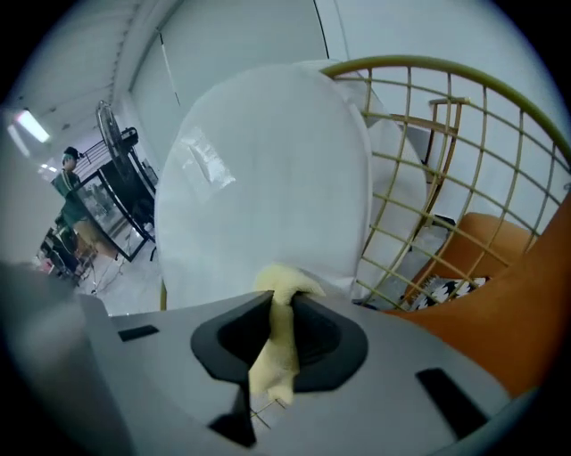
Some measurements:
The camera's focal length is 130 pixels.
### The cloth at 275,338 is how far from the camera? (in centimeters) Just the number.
9.4

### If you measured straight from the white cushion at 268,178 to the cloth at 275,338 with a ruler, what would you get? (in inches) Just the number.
6.2

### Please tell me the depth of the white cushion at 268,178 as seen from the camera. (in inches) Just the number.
5.7

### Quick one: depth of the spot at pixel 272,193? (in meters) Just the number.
0.148

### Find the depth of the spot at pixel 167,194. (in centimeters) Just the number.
16.8

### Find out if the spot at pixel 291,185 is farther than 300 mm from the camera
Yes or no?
No

